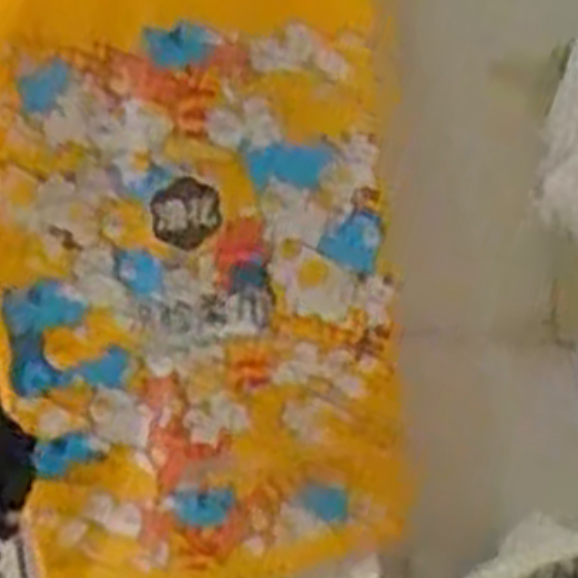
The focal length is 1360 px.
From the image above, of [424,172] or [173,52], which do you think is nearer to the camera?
[173,52]

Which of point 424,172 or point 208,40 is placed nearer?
point 208,40

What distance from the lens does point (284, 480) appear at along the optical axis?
62.4 centimetres

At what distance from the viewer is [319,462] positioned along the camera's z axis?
2.051 feet

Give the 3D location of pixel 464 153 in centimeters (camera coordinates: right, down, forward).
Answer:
(8.3, -6.4, 63.5)

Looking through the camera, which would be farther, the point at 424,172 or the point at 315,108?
the point at 424,172

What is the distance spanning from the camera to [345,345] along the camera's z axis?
613mm

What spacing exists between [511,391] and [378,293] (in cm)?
16.2

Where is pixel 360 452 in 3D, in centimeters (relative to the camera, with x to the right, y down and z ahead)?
(3.3, 7.5, 62.6)

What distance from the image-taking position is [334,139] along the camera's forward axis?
0.589 m

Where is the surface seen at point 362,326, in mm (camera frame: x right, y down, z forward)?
(33, 17, 609)

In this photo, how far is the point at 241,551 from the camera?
2.050 feet

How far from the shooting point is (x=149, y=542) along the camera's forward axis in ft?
2.028

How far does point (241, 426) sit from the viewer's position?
61.6 centimetres

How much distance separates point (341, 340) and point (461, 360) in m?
0.138

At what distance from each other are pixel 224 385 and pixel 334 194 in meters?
0.098

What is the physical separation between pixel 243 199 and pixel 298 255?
34 mm

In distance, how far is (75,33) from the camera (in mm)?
576

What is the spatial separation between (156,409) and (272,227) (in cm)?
9.6

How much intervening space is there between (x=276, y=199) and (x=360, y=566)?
0.191 metres

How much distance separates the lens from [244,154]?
1.936ft
